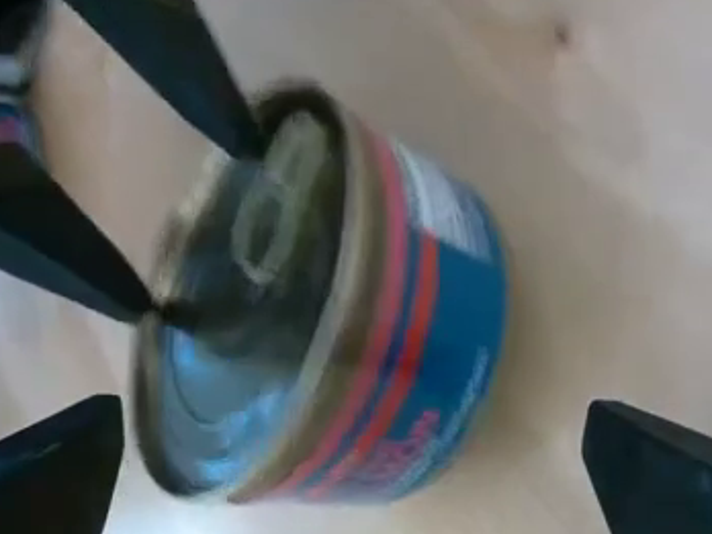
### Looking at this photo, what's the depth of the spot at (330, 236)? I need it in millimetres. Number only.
116

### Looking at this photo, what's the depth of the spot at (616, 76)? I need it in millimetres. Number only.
129

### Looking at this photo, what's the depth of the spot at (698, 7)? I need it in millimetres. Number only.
119

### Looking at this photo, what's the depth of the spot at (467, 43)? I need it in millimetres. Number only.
151

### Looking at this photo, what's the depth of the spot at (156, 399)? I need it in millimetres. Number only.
139

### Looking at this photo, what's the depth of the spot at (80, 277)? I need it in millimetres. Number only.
143

